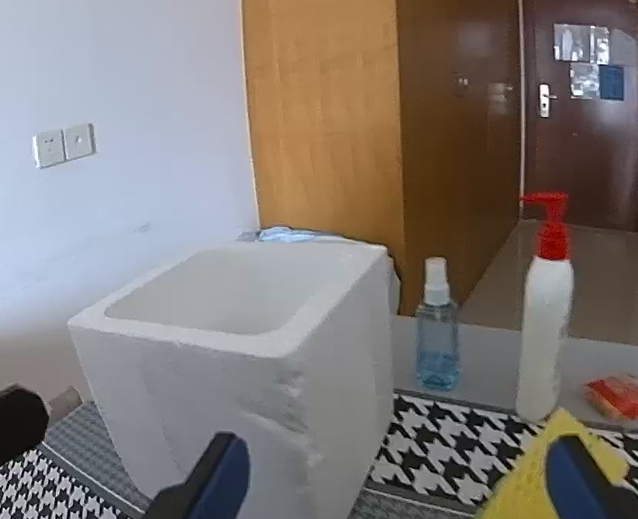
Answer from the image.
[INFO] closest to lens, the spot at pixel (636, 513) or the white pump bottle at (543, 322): the spot at pixel (636, 513)
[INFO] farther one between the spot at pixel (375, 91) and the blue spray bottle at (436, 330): the spot at pixel (375, 91)
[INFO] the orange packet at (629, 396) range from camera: 14 inches
